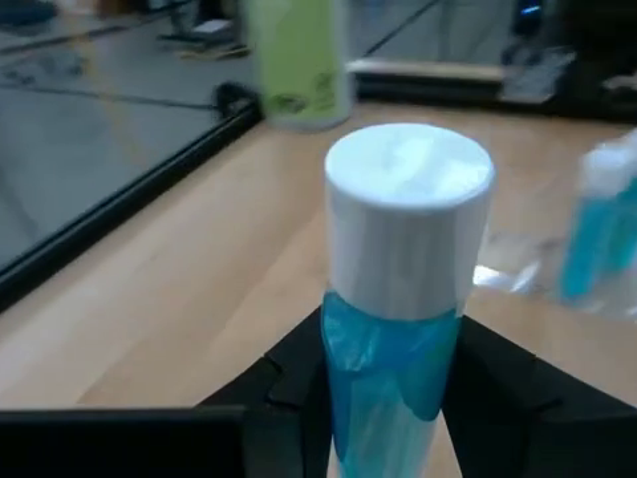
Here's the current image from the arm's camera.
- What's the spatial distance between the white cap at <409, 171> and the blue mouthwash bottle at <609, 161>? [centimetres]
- 21.9 centimetres.
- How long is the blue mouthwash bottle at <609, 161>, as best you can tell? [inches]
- 3.8 inches.
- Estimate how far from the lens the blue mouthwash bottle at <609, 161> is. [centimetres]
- 22.4 centimetres.
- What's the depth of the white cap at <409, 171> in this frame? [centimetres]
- 5.2 centimetres.
